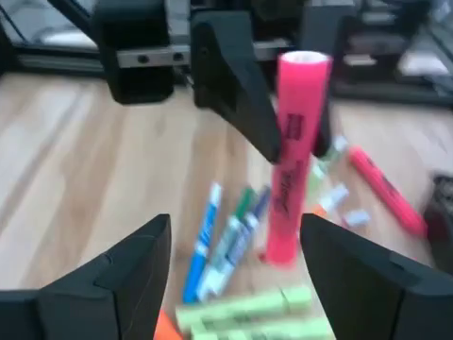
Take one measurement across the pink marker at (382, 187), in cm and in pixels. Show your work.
True span ≈ 12.8 cm
Opposite edges: (349, 150), (425, 236)
Span in the image = √((425 - 349)² + (236 - 150)²) = 115 px
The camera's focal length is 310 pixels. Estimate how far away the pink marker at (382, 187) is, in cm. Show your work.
Depth = focal length · true span / span in the image = 310 · 12.8 / 115 = 34.5 cm
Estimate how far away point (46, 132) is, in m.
0.408
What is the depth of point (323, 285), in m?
0.089
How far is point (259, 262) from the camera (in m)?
0.299
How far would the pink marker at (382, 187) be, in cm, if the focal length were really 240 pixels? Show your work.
Depth = focal length · true span / span in the image = 240 · 12.8 / 115 = 26.7 cm
